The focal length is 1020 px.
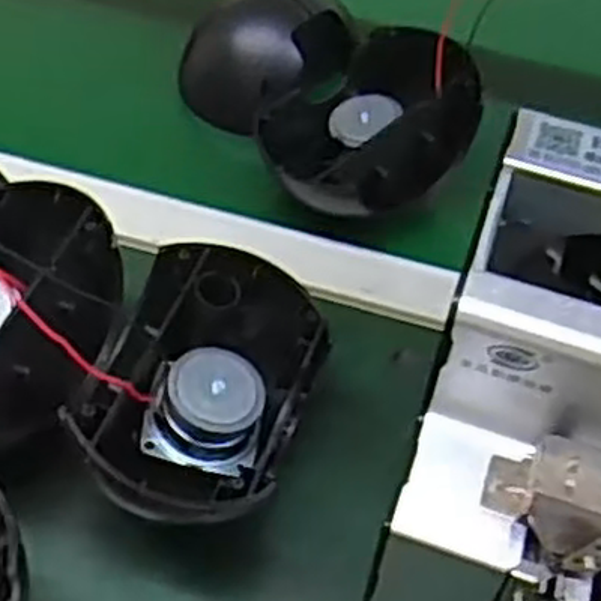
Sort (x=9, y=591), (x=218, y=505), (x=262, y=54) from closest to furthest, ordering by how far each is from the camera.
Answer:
1. (x=9, y=591)
2. (x=218, y=505)
3. (x=262, y=54)

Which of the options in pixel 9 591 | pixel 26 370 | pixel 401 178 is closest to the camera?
pixel 9 591

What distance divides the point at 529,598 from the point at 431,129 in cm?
28.1

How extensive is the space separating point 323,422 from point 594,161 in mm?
191

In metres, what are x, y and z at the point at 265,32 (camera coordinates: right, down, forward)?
(-0.022, -0.169, 0.633)

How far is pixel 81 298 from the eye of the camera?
1.502ft

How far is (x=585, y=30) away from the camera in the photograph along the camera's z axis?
4.160 ft

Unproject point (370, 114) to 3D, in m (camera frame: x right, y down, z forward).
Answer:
(0.040, -0.107, 0.584)

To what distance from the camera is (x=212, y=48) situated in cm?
64.6

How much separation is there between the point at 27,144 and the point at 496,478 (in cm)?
89.9

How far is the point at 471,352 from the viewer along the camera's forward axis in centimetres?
37.8

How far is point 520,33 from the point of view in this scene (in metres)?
1.294

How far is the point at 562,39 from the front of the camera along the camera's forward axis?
128.6 cm

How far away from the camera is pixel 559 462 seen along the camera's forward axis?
0.371 m

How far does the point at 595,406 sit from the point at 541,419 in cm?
2.1

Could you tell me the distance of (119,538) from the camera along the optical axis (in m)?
0.463

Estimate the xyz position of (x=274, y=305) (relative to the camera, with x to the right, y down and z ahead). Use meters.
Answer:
(-0.012, 0.002, 0.475)

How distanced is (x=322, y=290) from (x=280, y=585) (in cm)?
16.1

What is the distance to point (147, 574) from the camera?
0.454m

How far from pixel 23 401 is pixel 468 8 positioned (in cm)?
32.8

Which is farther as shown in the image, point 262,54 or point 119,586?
point 262,54

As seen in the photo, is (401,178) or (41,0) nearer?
(401,178)

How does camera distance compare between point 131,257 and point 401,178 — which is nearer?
point 131,257
